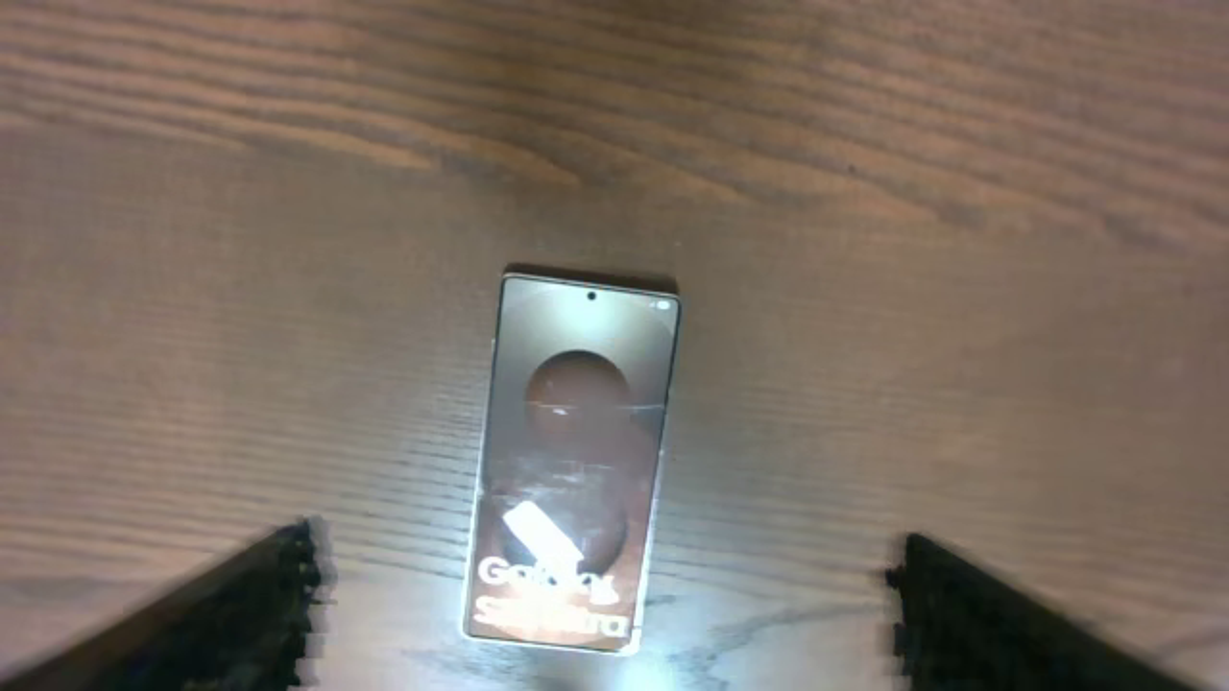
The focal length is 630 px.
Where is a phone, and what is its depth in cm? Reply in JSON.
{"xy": [586, 334], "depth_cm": 26.5}
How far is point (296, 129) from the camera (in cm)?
25.8
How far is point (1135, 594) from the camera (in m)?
0.305
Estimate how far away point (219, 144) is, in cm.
25.6
